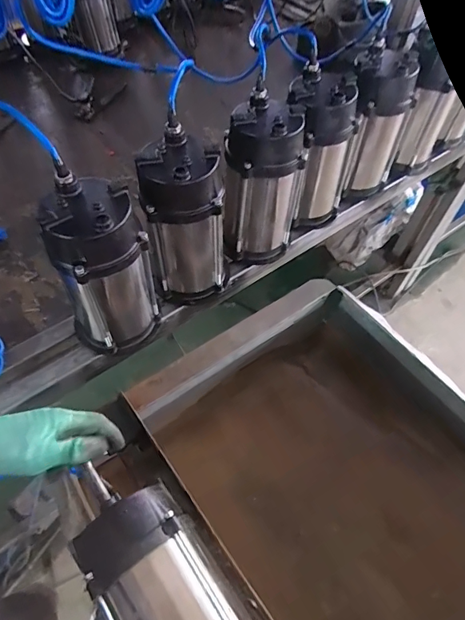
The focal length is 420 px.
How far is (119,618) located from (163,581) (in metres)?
0.049

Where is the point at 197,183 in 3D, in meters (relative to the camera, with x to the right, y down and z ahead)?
(-0.046, -0.165, 0.555)

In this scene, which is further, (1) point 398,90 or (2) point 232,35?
(2) point 232,35

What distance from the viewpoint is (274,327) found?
0.726m

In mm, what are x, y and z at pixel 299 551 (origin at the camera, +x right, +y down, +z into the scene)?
(119, 425, 733)

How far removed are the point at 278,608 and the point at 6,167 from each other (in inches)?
42.07

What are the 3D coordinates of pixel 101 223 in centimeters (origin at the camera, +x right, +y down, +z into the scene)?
(-15.3, -10.0, 48.9)

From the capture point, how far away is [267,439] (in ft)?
2.629

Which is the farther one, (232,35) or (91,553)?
(232,35)

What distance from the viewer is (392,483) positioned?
30.04 inches

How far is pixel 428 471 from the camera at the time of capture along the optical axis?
0.753 meters

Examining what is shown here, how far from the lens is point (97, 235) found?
487 millimetres

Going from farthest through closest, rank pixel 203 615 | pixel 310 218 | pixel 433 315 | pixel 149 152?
pixel 433 315, pixel 310 218, pixel 149 152, pixel 203 615

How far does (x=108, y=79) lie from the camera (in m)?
1.042

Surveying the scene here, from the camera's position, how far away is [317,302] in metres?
0.775

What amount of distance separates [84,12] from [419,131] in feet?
2.876

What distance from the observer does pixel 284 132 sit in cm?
61.5

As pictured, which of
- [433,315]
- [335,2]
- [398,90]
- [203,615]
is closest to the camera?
[203,615]

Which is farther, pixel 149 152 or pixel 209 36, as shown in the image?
pixel 209 36

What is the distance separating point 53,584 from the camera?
1.113 meters

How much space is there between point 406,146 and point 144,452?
80.9 cm

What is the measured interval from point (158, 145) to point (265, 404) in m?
0.497

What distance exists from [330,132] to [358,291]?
3.002 feet
